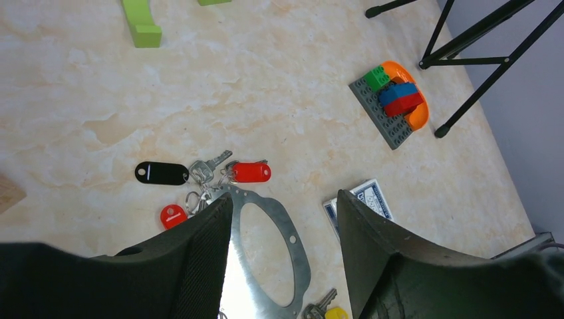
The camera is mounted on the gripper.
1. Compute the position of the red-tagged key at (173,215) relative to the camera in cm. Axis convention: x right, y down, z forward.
-10.4, 5.2, 26.4
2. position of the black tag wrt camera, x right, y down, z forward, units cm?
-12.2, 1.3, 27.4
